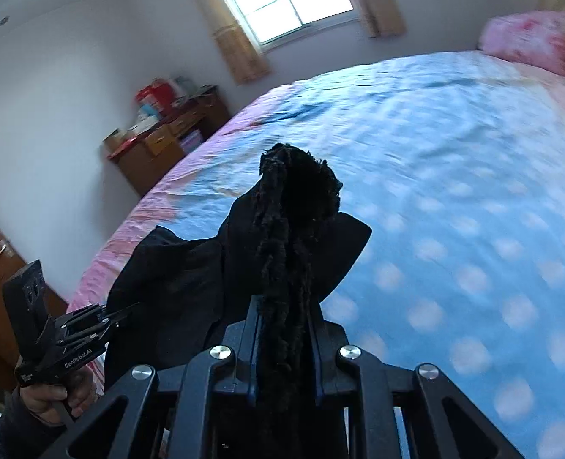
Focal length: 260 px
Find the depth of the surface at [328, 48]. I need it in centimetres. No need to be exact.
Looks like 177 cm.
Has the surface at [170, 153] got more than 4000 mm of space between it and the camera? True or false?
False
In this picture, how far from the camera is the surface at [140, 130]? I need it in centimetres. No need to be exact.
Somewhere near 182 cm.
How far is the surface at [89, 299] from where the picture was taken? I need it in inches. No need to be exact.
About 19 in.
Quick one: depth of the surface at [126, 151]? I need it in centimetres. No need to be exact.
Depth: 181 cm.
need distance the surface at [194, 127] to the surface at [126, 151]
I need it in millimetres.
Close to 690 mm.
